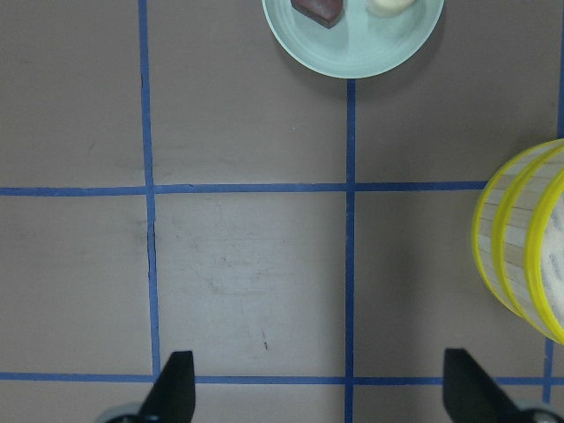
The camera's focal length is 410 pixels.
(1) Work out how far the surface at (473, 233) is from the camera's viewpoint. (Unit: metres) Roughly is fine.
Solution: 0.46m
(2) Say whether the surface at (133, 181) is located less than 0.3m from the camera that shot this.
Solution: no
(3) What depth does the camera see the surface at (486, 218) at? (Unit: metres) Roughly is fine.
Solution: 0.44m
